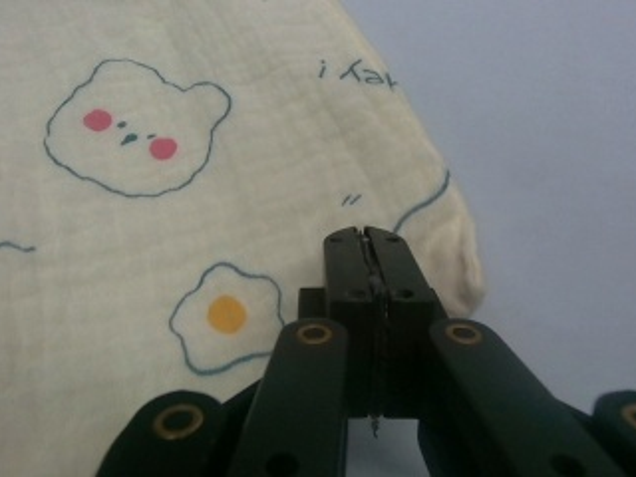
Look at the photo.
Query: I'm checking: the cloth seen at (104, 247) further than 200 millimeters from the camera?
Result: no
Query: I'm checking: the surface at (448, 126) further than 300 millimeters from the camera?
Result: no
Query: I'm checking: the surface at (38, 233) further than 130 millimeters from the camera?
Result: no
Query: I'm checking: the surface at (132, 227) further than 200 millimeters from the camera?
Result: no
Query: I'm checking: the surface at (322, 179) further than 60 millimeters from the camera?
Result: yes
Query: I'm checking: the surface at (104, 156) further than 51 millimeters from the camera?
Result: yes
